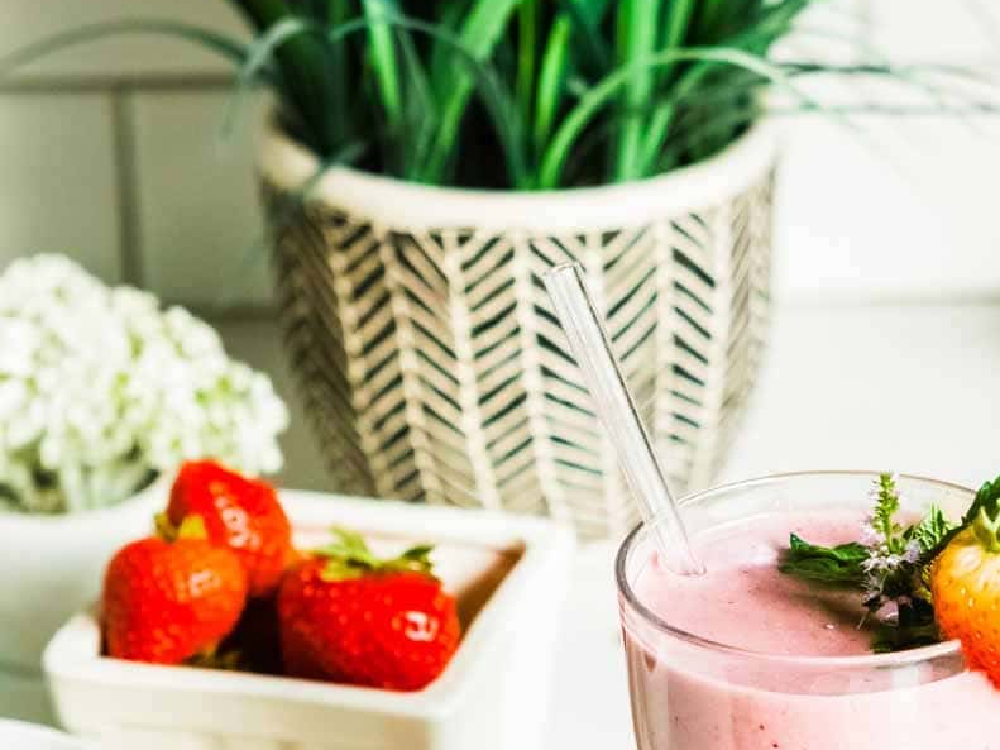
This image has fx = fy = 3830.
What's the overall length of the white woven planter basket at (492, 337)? About 14 cm
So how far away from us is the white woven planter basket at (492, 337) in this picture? About 111 cm
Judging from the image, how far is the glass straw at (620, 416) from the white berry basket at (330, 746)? About 14 cm
